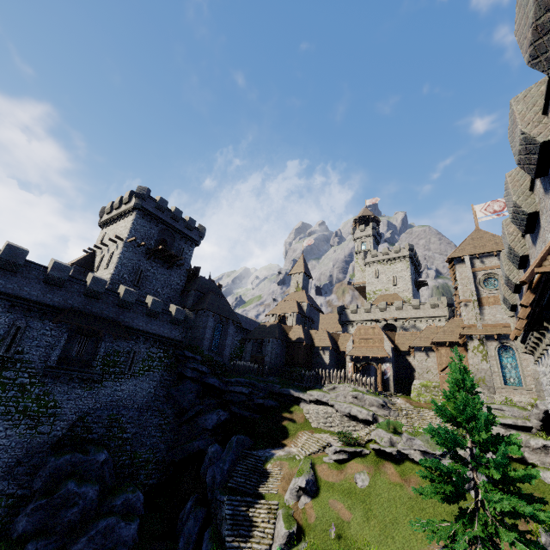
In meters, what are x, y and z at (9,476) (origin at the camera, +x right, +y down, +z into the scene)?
(-18.35, 13.95, 19.03)

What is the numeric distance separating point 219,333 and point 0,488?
22586 millimetres

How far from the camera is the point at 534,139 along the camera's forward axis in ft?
21.7

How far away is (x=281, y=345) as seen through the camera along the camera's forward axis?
141 feet

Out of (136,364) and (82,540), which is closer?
(82,540)

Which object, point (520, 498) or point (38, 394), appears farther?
point (38, 394)

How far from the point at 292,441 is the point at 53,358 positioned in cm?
2345

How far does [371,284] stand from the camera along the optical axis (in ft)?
212

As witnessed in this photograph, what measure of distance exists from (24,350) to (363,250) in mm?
67294

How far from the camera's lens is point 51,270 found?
72.4ft

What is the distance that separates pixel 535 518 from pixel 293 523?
1431cm

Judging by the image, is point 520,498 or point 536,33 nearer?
point 536,33

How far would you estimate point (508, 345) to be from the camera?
26.6 metres

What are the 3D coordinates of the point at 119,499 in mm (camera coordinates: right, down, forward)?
(-11740, 17008, 20812)

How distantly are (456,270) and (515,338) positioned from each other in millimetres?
23695

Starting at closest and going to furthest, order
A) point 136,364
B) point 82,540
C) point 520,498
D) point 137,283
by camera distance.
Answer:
point 520,498, point 82,540, point 136,364, point 137,283

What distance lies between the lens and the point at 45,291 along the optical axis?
2192cm

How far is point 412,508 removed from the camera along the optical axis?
711 inches

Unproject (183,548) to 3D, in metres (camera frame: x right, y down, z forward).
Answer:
(-6.68, 19.98, 20.08)

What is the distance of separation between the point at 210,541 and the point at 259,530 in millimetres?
3410

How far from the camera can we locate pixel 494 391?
25500mm

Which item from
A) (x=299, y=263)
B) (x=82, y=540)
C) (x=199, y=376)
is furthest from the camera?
(x=299, y=263)

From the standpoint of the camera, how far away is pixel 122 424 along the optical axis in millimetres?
25062
